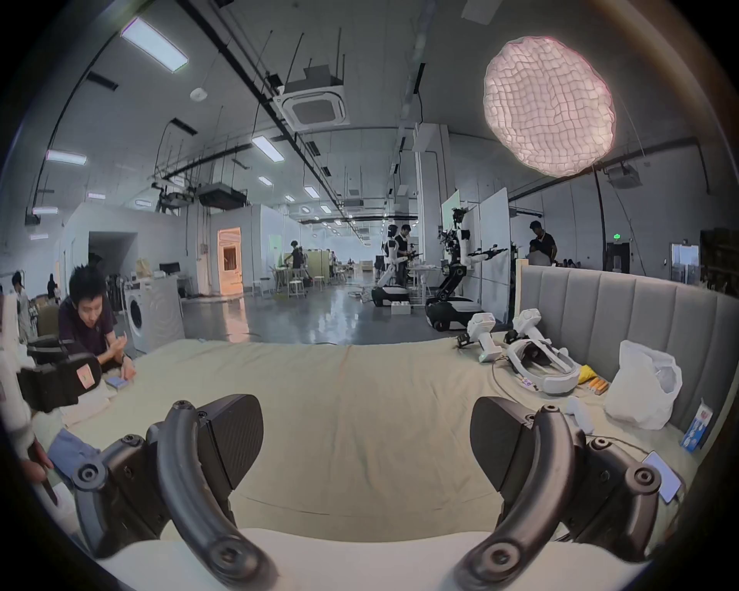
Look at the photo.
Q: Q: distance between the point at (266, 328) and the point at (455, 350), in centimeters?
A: approx. 286.2 cm
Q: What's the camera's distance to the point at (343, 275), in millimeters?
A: approx. 6725 mm
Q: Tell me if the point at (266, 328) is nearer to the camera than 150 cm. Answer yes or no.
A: no
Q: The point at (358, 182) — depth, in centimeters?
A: approx. 709.9 cm
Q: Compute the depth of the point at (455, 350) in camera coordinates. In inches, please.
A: approx. 34.7 in
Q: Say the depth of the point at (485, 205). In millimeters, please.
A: approx. 2802 mm
